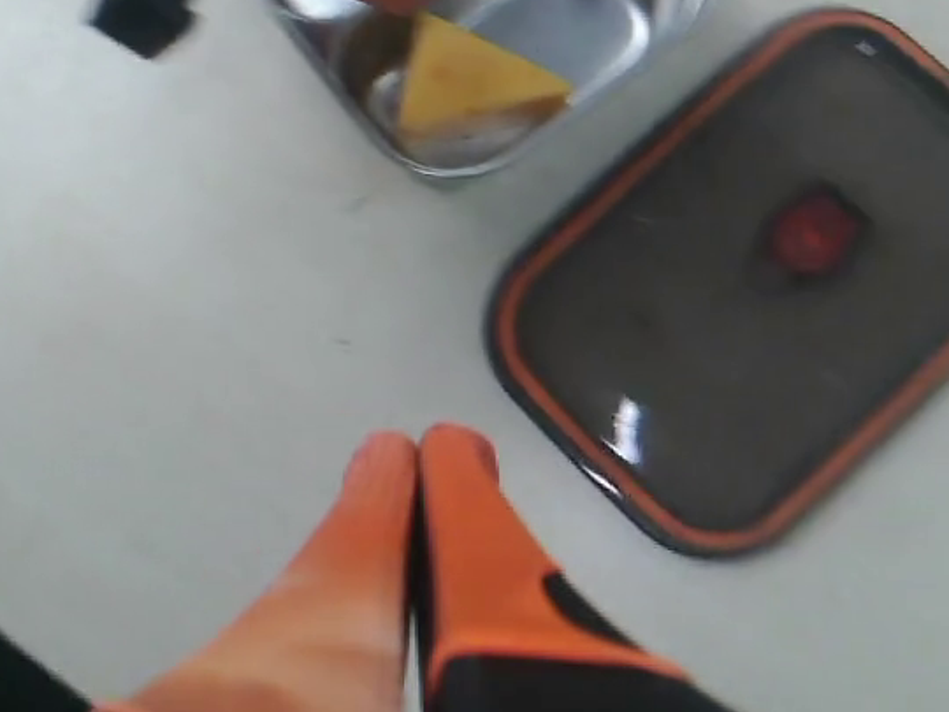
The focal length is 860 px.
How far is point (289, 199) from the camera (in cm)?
38.0
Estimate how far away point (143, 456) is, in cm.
36.3
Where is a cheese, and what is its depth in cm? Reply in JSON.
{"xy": [466, 81], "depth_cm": 35.3}
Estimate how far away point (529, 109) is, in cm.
35.8
